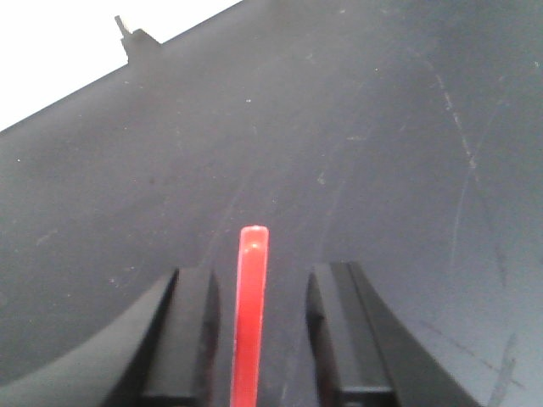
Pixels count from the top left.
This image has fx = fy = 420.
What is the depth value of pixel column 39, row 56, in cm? Approximately 32.8 centimeters.
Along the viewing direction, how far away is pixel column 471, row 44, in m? That's 0.317 meters.
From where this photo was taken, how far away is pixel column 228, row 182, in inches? Roughly 10.8 inches from the viewpoint.
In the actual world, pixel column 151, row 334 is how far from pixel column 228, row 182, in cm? roughly 19.7 centimeters
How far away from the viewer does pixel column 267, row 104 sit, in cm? It's 32.0 centimeters away.
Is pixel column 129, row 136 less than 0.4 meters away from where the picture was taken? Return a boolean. True
